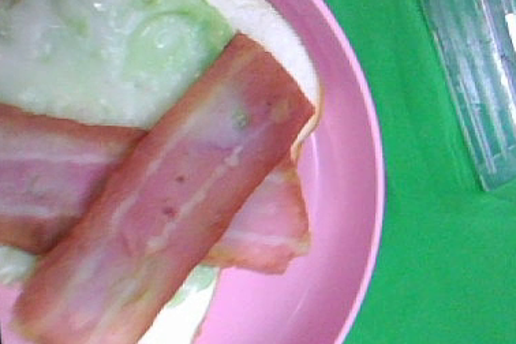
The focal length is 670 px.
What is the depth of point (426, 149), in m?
0.32
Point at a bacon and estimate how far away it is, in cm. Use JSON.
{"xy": [94, 292], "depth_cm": 22.0}
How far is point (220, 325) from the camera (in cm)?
26.9
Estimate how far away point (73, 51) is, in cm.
21.8
